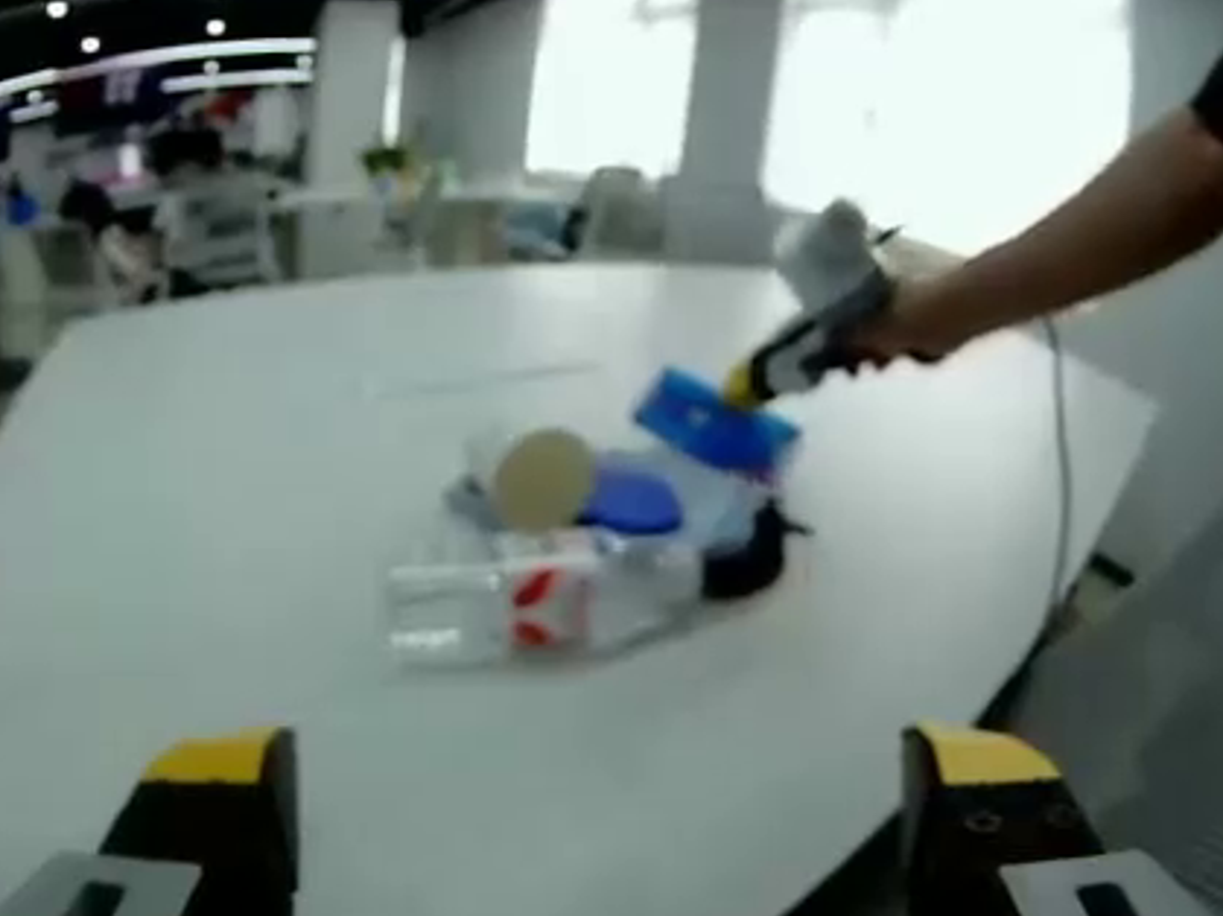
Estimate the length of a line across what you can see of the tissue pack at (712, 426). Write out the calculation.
Real span ≈ 12.5 cm
Opposite edges: (646, 395), (780, 459)
Span in pixels = √((780 - 646)² + (459 - 395)²) = 148 px
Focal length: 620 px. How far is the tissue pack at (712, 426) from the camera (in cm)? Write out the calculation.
Distance = focal length · real span / span in pixels = 620 · 12.5 / 148 = 52.4 cm
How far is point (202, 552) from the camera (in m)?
0.36
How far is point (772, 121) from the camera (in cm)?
265.5
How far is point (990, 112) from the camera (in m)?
1.79
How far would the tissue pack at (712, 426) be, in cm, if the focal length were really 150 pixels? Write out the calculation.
Distance = focal length · real span / span in pixels = 150 · 12.5 / 148 = 12.7 cm
